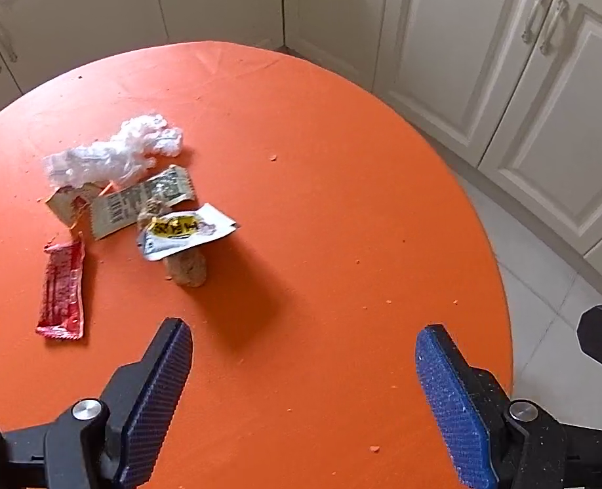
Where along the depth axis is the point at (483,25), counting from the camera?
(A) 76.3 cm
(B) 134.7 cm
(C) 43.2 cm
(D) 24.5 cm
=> (A)
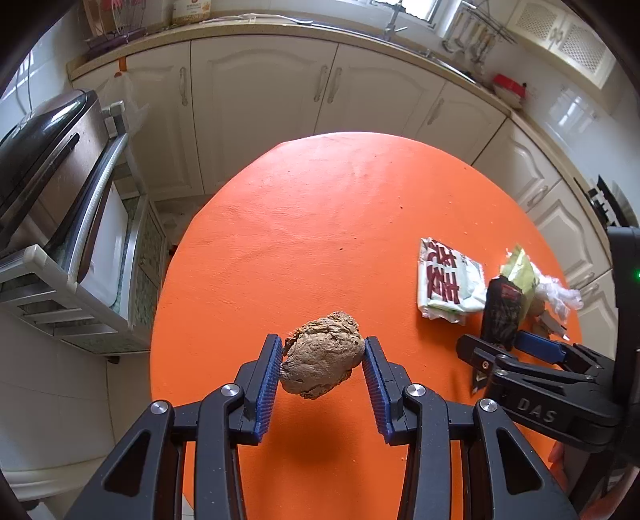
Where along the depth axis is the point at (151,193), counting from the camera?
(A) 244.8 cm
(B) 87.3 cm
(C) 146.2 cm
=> (B)
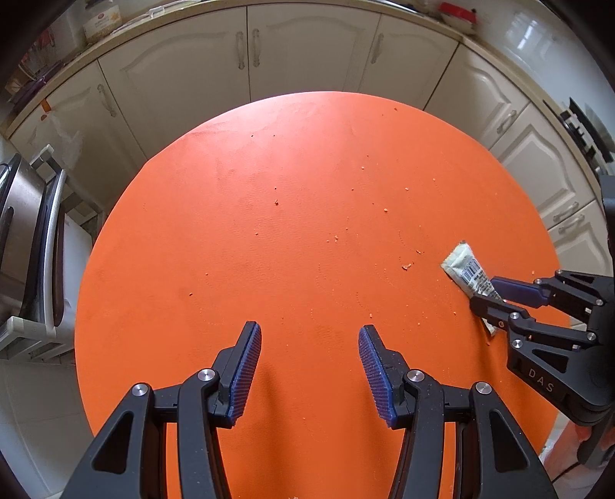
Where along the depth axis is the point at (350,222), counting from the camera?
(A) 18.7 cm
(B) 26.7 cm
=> (A)
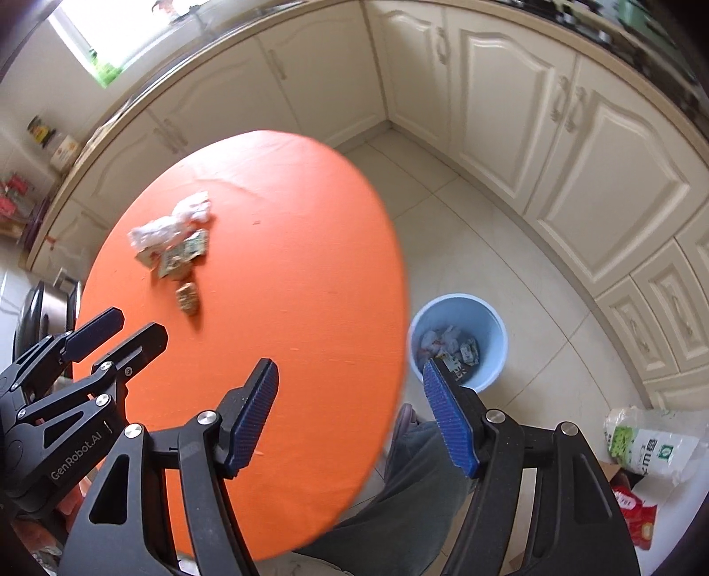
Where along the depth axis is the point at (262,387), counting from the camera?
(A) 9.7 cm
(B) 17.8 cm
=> (A)
